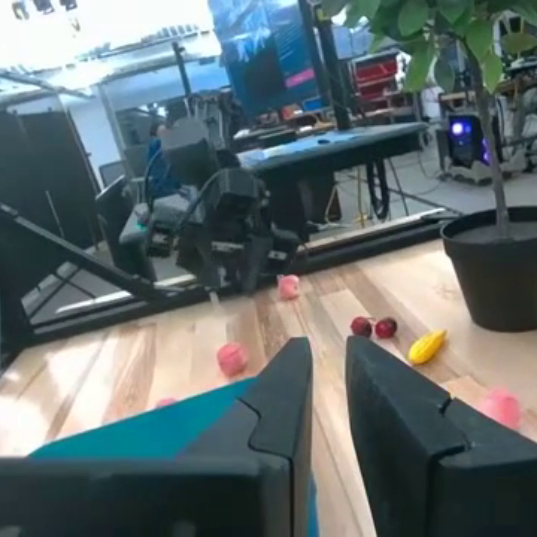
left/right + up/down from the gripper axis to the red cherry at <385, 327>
Right 9.8 cm and down 18.1 cm

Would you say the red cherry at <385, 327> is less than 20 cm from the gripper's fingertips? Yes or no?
No

